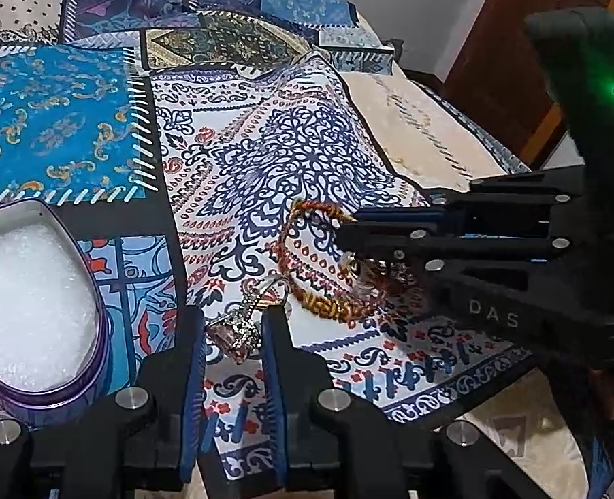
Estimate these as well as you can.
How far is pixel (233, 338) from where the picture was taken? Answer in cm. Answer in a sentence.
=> From the lens, pixel (233, 338) is about 15.5 centimetres away.
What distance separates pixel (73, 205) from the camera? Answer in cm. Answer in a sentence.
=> The depth of pixel (73, 205) is 21.1 centimetres.
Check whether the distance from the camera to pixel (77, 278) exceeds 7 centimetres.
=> Yes.
